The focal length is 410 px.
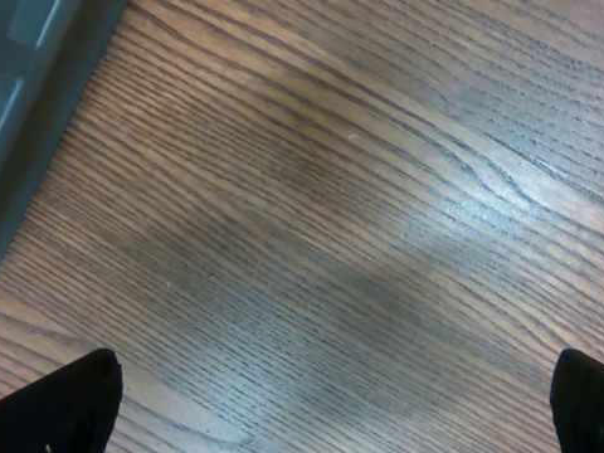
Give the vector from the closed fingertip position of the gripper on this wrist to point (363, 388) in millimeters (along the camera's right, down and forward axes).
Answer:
(21, 36, 80)

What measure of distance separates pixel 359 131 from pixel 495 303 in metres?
0.090

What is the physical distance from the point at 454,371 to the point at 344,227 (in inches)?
3.04

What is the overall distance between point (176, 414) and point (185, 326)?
0.043 metres

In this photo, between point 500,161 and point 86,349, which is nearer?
point 500,161

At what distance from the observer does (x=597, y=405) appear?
0.069 m

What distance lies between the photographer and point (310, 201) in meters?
0.171

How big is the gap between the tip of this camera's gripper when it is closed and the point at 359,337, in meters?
0.082

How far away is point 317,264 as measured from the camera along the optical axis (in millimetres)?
173

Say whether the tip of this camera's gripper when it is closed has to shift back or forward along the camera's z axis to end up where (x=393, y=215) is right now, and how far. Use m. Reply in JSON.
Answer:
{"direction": "forward", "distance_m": 0.070}

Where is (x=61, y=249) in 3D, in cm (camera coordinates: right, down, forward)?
(-10.9, 1.1, 19.2)

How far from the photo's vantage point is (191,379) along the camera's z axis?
0.189 m

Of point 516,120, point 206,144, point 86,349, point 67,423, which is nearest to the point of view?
point 67,423

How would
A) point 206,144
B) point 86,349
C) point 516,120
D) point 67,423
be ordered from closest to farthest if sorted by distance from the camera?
1. point 67,423
2. point 516,120
3. point 206,144
4. point 86,349

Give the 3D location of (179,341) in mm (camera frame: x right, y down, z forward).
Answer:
(-55, 52, 187)

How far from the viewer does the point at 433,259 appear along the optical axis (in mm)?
165

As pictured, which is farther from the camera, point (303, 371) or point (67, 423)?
point (303, 371)

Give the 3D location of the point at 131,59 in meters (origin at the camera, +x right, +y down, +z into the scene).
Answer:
(-0.072, -0.070, 0.177)

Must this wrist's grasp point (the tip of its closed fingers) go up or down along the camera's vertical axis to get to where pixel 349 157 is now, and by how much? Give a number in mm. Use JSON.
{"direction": "up", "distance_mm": 62}

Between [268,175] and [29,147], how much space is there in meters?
0.094

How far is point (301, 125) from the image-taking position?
16.8 centimetres

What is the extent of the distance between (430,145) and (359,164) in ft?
0.097

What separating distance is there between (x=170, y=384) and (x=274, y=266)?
0.075 meters

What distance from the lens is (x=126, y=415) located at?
196mm

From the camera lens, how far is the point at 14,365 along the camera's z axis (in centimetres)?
20.3

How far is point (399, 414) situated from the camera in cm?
17.4

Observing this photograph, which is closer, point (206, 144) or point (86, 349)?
point (206, 144)
